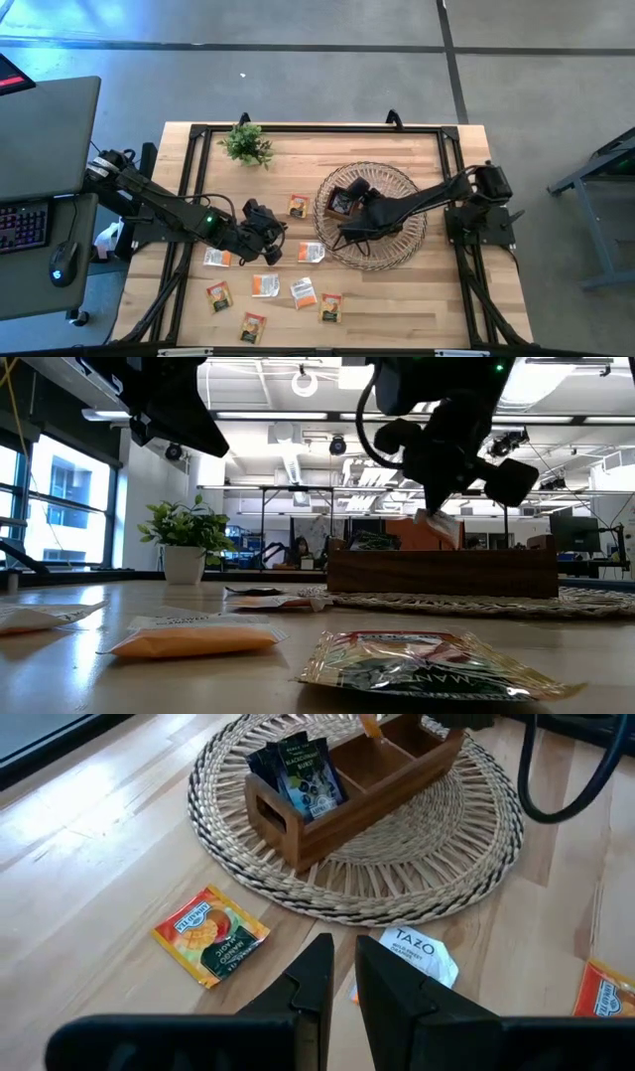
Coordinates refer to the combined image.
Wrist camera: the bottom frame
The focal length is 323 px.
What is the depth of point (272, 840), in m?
0.309
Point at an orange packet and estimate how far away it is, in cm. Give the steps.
Location: (211, 932)
Edges: (179, 963), (238, 905)
Span in the image = √((238 - 179)² + (963 - 905)²) = 83 px
Physical span ≈ 6.5 cm
Distance from the camera = focal length × physical span / span in the image = 323 × 6.5 / 83 = 25.3 cm
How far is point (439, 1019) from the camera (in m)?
0.056
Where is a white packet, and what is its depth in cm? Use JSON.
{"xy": [419, 952], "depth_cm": 26.5}
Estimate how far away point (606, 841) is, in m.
0.357
